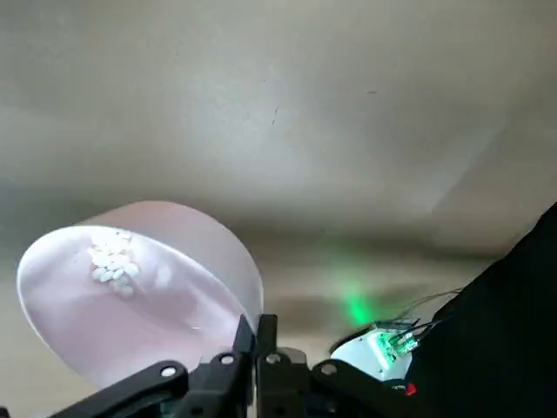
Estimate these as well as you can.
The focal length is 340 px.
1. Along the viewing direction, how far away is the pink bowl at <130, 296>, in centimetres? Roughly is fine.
19 centimetres
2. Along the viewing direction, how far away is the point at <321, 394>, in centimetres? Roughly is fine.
10 centimetres
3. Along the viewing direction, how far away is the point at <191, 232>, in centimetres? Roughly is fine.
13 centimetres
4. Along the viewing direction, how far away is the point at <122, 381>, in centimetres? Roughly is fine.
10 centimetres
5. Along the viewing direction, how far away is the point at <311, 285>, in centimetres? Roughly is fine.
58 centimetres
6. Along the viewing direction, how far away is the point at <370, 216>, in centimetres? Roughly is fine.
49 centimetres
